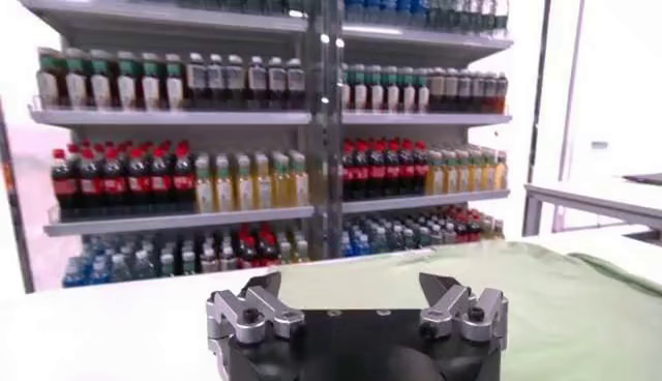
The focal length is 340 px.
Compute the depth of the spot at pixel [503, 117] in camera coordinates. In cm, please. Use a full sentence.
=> The distance between the lens and the spot at pixel [503, 117] is 157 cm.
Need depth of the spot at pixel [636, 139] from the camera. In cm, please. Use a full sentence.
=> In camera coordinates, the spot at pixel [636, 139] has a depth of 280 cm.
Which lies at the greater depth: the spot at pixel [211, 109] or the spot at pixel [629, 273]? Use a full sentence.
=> Of the spot at pixel [211, 109] and the spot at pixel [629, 273], the one with the larger depth is the spot at pixel [211, 109].
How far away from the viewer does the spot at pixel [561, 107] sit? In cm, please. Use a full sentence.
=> The spot at pixel [561, 107] has a depth from the camera of 255 cm.
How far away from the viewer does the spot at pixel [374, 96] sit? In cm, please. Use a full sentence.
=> The image puts the spot at pixel [374, 96] at a depth of 139 cm.
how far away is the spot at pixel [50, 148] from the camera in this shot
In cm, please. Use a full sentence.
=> The image puts the spot at pixel [50, 148] at a depth of 140 cm.
